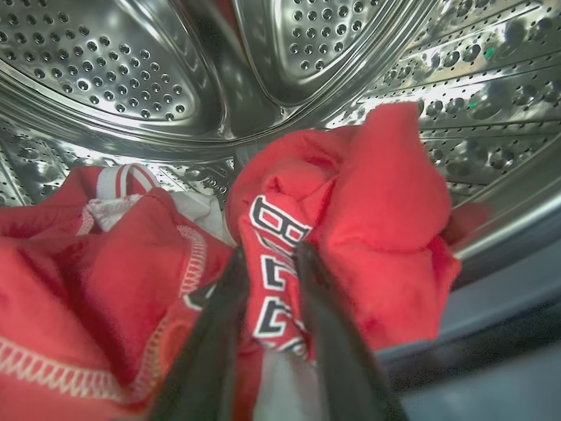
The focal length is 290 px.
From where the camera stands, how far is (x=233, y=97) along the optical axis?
1.156 ft

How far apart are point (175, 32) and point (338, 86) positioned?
0.188m

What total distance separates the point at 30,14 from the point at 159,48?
11.5cm

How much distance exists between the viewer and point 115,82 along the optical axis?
0.310 meters

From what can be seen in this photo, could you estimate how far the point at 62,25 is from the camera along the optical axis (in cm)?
26.2

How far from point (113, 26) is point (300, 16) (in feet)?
0.610

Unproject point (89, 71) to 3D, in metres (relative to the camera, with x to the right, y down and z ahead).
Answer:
(-0.201, -0.146, 0.295)

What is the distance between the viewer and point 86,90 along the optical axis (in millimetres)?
305

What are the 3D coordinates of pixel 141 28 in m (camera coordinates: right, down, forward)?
(-0.136, -0.179, 0.280)

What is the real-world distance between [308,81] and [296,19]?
0.068 metres

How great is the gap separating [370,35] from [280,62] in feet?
0.327

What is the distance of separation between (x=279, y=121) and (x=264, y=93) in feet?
0.135

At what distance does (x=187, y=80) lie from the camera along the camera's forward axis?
32.5cm

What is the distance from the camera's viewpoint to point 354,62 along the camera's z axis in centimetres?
33.0

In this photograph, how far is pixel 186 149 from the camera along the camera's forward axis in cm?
37.7

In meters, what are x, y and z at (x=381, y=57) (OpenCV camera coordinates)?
(0.111, -0.169, 0.320)

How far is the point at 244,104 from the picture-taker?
0.362 m

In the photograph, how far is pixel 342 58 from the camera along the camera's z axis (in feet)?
1.081
